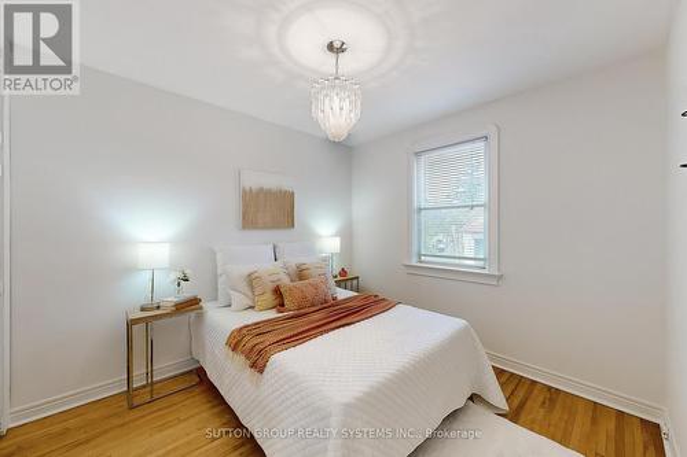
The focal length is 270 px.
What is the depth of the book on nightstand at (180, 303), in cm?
221.7
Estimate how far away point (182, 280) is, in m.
2.33
